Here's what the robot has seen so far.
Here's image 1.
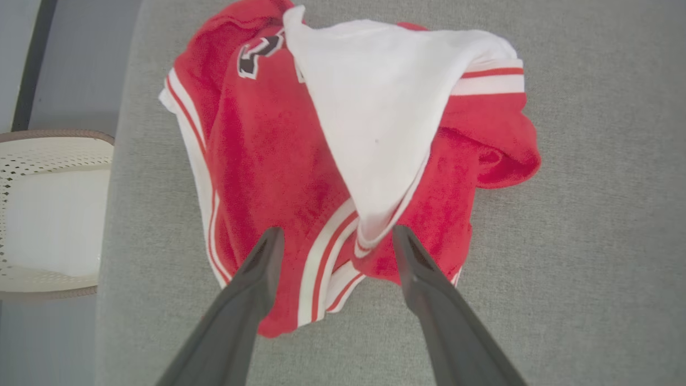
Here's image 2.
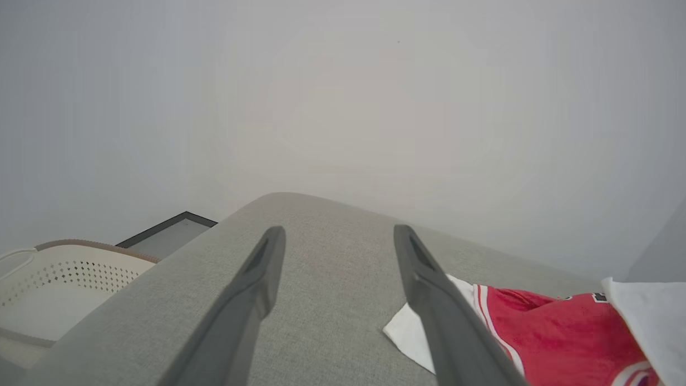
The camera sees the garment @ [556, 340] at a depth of 10.7 in.
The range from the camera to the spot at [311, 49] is 26.9 in.
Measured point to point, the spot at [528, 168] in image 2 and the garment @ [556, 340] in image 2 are 19.5 in apart.
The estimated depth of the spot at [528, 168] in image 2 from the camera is 25.8 in.
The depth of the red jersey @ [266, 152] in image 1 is 6.0 in.
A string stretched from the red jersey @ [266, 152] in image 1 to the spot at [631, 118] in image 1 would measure 11.5 in.
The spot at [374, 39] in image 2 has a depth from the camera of 25.0 in.
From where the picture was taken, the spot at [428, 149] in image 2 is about 27.5 in away.
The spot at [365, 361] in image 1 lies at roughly 7.5 in from the camera.
